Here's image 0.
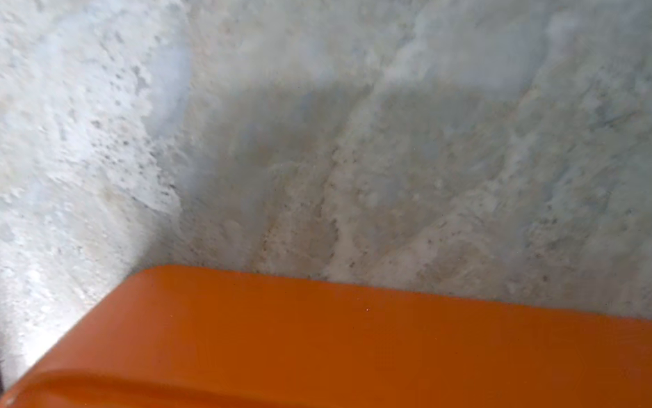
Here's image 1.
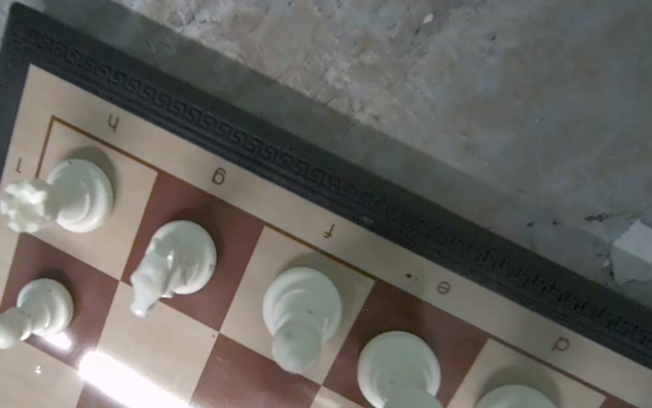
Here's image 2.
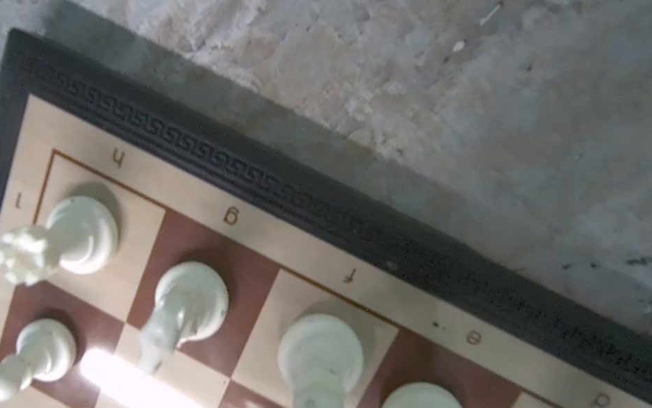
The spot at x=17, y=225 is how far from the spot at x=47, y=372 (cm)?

approx. 3.7 centimetres

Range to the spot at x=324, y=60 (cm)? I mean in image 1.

approx. 13.2 centimetres

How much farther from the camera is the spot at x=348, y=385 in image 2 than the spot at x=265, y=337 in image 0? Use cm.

2.1 centimetres

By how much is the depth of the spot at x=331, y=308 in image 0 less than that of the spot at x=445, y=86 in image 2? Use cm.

2.0 centimetres

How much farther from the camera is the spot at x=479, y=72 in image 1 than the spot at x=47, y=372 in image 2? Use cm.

2.6 centimetres

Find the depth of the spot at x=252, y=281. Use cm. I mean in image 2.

approx. 11.2 centimetres

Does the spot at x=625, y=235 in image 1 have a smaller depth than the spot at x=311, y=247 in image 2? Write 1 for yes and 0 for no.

0

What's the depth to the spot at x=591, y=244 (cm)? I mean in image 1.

approx. 13.7 centimetres

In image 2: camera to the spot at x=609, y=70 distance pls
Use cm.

approx. 12.2 centimetres

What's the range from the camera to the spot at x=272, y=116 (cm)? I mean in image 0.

approx. 11.0 centimetres

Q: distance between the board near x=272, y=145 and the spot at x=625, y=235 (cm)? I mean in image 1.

approx. 9.3 centimetres

